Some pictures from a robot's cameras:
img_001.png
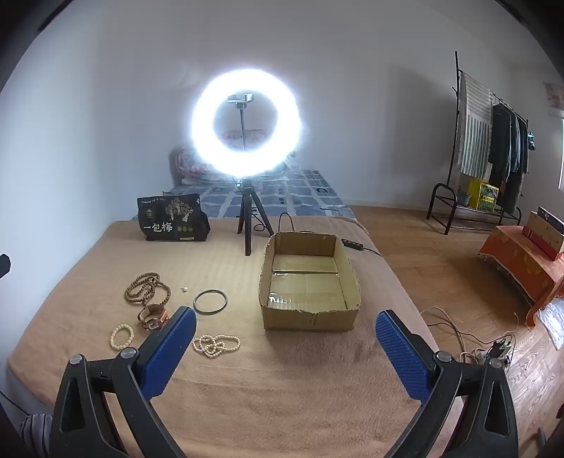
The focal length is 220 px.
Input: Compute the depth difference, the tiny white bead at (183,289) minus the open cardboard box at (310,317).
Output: about 4.4 in
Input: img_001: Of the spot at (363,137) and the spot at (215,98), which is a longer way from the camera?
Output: the spot at (363,137)
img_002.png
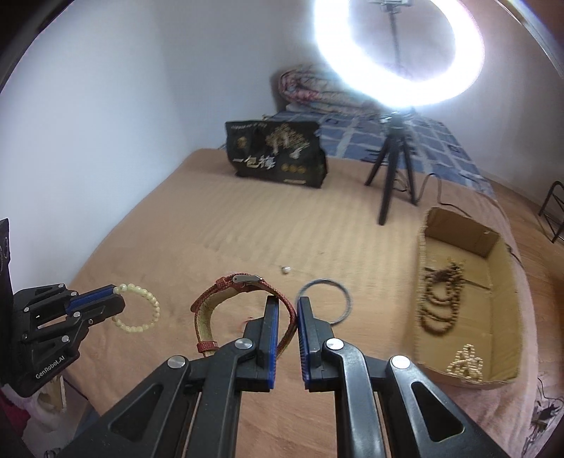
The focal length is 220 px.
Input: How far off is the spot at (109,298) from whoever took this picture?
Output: about 5.2 in
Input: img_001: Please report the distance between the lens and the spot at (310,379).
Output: about 10.9 in
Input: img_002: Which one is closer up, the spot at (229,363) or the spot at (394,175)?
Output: the spot at (229,363)
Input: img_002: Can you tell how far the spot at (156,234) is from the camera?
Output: about 16.0 in
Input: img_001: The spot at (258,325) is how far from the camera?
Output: about 14.6 in
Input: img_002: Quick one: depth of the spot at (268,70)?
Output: about 34.0 in
